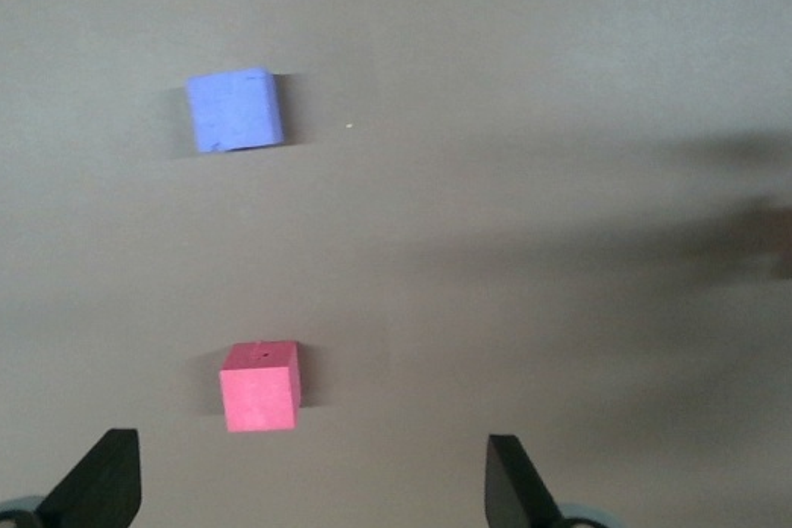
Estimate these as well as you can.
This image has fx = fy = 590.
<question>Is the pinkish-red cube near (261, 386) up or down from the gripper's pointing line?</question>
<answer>down</answer>
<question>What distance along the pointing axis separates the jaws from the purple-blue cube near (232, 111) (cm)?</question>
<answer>~30.6 centimetres</answer>
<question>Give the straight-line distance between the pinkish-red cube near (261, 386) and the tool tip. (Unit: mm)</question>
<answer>~354 millimetres</answer>
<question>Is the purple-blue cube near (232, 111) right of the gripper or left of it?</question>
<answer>left</answer>
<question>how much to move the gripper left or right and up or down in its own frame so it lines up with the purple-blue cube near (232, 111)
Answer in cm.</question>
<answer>left 8.2 centimetres, then up 14.0 centimetres</answer>
